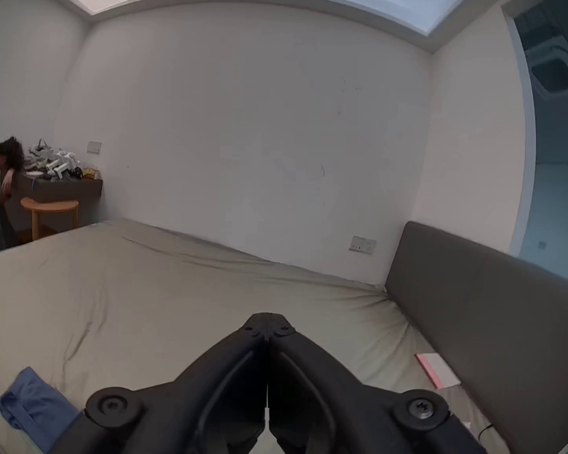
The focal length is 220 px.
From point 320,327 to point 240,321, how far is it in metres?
0.33

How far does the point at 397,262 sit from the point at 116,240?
173.4cm

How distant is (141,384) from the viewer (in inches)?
14.33

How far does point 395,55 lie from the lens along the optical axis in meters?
1.19

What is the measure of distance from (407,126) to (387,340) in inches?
52.27

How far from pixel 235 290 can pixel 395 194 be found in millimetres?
1166

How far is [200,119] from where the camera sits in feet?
4.23

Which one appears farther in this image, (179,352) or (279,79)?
(279,79)

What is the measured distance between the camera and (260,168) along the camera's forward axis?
1352 millimetres

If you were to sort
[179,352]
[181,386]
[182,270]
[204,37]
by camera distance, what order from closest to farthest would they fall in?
[181,386], [179,352], [182,270], [204,37]

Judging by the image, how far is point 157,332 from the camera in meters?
0.55

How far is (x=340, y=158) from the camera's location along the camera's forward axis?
1.34 meters

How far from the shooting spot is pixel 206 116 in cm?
128.4

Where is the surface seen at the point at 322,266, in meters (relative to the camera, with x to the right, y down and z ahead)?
(0.257, 0.261, 1.465)

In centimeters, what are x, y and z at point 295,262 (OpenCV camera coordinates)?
(8.0, 23.2, 146.0)

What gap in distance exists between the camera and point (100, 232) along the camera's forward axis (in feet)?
3.38

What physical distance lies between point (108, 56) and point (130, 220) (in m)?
1.53

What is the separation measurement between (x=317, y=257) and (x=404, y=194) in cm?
73.1

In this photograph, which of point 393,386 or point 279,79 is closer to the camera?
point 393,386

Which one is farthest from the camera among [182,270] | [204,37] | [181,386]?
[204,37]

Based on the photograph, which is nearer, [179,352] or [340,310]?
[179,352]

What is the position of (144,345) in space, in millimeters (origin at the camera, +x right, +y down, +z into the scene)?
(-385, 337, 485)

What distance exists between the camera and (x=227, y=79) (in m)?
1.24
